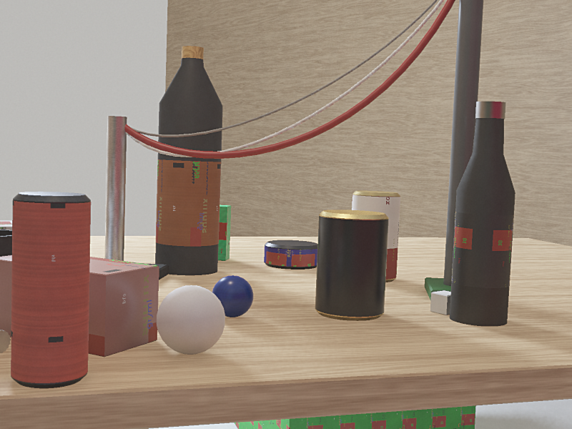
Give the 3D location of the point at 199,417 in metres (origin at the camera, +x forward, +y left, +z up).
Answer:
(0.543, 0.063, -0.146)

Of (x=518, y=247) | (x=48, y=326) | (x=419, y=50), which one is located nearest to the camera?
(x=48, y=326)

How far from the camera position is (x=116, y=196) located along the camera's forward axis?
3.163ft

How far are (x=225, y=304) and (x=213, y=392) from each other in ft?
0.69

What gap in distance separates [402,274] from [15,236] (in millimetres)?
687

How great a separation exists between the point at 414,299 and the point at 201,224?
305mm

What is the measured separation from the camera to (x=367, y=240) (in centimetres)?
76.7

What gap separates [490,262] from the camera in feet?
2.52

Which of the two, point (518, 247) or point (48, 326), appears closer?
point (48, 326)

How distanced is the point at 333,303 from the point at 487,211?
0.18 meters

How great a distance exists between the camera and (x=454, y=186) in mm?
918

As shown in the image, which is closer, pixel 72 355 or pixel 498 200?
pixel 72 355

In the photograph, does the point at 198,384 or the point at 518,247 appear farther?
the point at 518,247

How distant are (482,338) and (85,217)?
1.308 ft

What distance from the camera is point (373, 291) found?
0.78 m

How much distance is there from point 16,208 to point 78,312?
0.273 feet

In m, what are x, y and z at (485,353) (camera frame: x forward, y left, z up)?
(0.663, -0.176, -0.123)

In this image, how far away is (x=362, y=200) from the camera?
39.97 inches

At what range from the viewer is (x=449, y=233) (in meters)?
0.93

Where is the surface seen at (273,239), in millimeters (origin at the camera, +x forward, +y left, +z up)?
(1500, 25, -49)

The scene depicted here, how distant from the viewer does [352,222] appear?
30.08 inches

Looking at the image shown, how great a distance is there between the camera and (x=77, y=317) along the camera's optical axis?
526mm

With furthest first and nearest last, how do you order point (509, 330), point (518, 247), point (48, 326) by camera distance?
1. point (518, 247)
2. point (509, 330)
3. point (48, 326)
